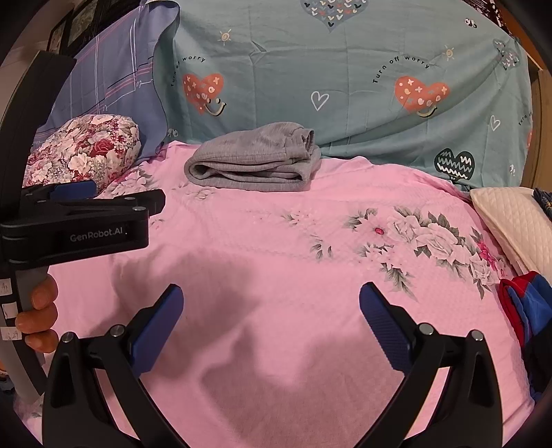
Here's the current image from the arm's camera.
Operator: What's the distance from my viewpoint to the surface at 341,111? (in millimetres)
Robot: Around 436 mm.
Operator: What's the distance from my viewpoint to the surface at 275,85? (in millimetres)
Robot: Around 447 mm.
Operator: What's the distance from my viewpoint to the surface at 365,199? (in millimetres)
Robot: Around 362 mm.
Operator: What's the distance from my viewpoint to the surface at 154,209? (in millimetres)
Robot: Around 134 mm.
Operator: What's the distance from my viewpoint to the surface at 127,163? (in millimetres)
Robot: Around 511 mm.
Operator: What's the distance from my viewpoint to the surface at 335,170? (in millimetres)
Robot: Around 424 mm.
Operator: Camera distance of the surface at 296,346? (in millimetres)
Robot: Somewhere near 168 mm.
